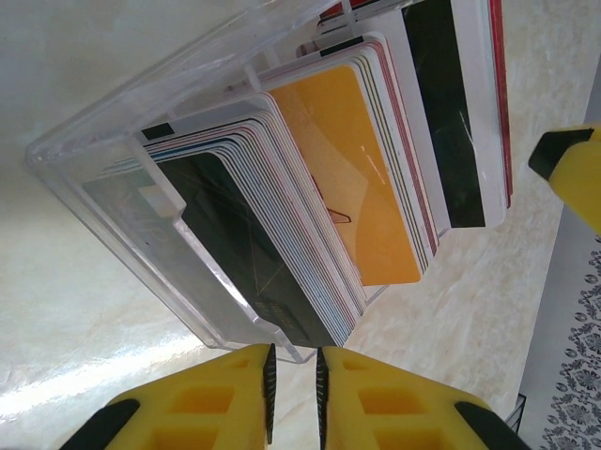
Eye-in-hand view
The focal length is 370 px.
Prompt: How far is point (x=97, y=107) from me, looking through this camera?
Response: 4.5 in.

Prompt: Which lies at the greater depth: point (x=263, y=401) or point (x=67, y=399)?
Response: Point (x=67, y=399).

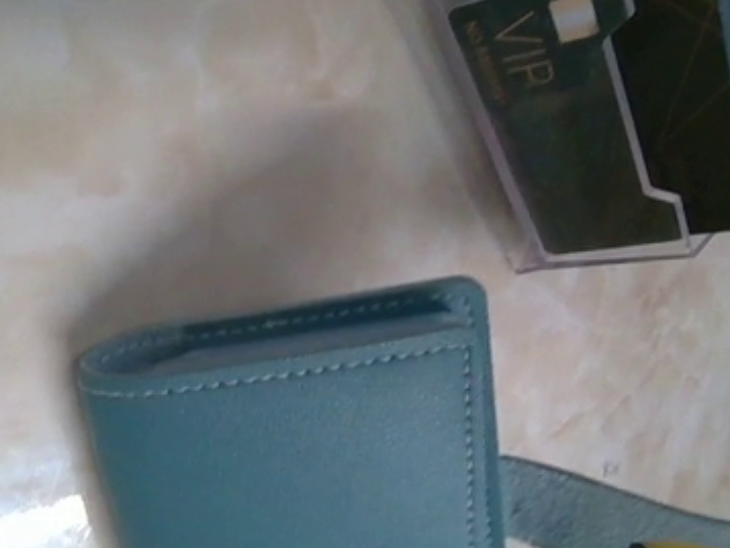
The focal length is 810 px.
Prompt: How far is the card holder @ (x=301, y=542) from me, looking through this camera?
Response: 6.0 in.

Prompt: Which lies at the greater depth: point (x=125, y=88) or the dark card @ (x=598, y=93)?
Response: The dark card @ (x=598, y=93).

